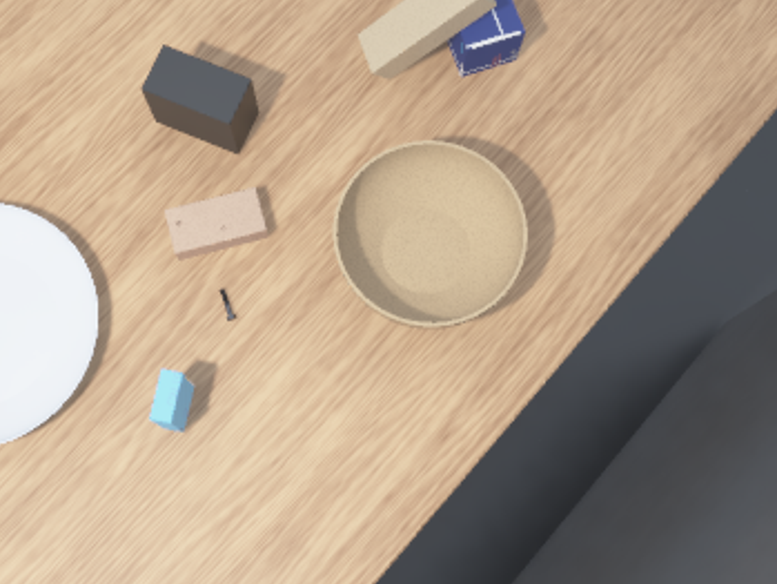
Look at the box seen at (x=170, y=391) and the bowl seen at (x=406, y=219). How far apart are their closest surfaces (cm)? 16
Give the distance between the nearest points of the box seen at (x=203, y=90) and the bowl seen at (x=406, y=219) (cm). 11
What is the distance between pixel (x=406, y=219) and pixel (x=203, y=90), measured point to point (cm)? 21
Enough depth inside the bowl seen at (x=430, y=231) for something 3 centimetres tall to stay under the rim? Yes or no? yes
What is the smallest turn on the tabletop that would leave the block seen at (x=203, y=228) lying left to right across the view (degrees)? 16
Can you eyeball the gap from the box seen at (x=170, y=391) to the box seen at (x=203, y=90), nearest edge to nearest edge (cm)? 22
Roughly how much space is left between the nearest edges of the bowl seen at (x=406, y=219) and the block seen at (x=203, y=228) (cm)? 7
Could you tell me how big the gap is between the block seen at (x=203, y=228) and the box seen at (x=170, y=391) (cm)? 11
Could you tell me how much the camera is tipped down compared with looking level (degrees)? 75
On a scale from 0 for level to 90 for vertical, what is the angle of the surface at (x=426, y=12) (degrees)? 39
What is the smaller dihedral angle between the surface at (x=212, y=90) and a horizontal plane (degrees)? 0
